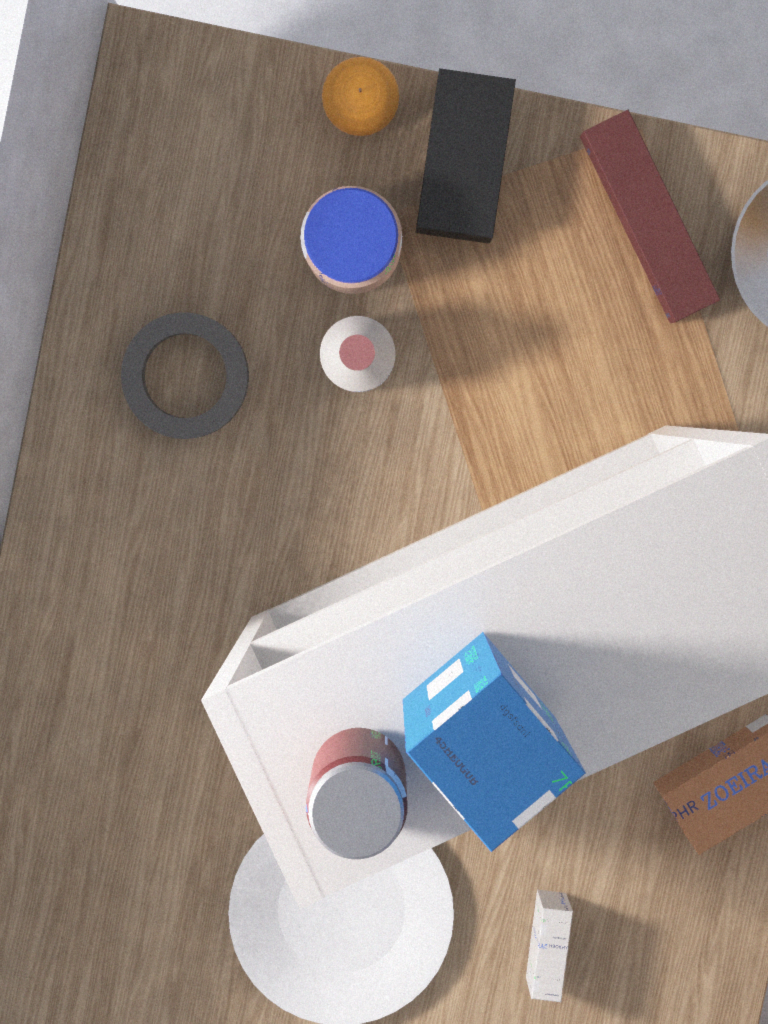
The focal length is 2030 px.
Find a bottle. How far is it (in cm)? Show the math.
Pixel: (357, 354)
Endpoints: (357, 316), (357, 391)
Size in pixels = 391 - 316 = 75 px
Actual size: about 6.4 cm
Distance from the camera = focal length * actual size / size in pixels = 2030 * 6.4 / 75 = 173.2 cm
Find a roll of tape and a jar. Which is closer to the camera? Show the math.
Roll of tape: at (140, 360), depth: about 182.0 cm
Jar: at (357, 793), depth: about 120.7 cm
Comparison: 120.7 < 182.0
Answer: jar
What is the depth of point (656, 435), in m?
1.796
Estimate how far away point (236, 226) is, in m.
1.837
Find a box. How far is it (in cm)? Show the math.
Pixel: (649, 216)
Endpoints: (603, 121), (695, 312)
Size in pixels = sqrt((695 - 603)^2 + (312 - 121)^2) = 212 px
Actual size: about 18.7 cm
Distance from the camera = focal length * actual size / size in pixels = 2030 * 18.7 / 212 = 179.1 cm
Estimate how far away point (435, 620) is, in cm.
133.5
